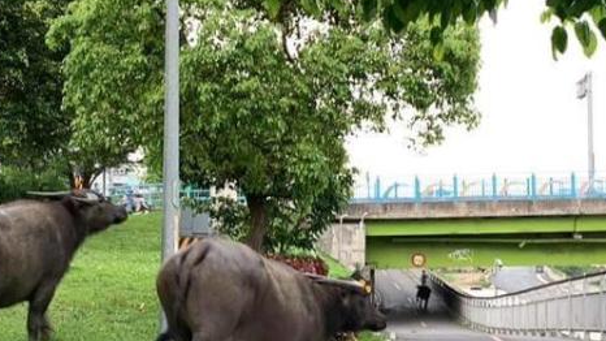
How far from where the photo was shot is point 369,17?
3.81 meters

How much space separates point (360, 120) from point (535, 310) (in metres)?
17.9

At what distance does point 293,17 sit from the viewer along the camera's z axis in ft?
52.7

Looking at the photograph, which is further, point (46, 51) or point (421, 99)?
point (46, 51)

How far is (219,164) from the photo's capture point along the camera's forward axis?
16.8m

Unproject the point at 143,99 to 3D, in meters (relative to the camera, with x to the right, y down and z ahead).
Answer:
(-2.60, -1.15, 16.07)

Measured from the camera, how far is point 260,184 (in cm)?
1668

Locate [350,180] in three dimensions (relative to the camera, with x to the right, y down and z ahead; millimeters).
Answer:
(881, 185, 17962)

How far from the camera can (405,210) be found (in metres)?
34.6

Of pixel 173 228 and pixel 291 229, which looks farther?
pixel 291 229

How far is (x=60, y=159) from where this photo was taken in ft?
108

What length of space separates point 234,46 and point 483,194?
21341 mm

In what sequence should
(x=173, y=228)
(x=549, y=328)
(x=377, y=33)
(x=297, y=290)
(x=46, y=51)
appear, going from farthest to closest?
(x=549, y=328) → (x=46, y=51) → (x=377, y=33) → (x=173, y=228) → (x=297, y=290)

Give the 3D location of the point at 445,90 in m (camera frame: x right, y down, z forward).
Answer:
(2.42, -1.35, 16.56)

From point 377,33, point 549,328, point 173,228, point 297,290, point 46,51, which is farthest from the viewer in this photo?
point 549,328

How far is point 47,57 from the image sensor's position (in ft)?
83.2

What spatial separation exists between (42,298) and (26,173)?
3306cm

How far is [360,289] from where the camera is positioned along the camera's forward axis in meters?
8.46

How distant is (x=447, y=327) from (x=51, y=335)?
115 feet

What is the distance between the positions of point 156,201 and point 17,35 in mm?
28864

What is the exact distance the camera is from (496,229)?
3498 centimetres

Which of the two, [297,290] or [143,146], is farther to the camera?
[143,146]

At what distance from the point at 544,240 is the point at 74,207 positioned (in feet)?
94.6
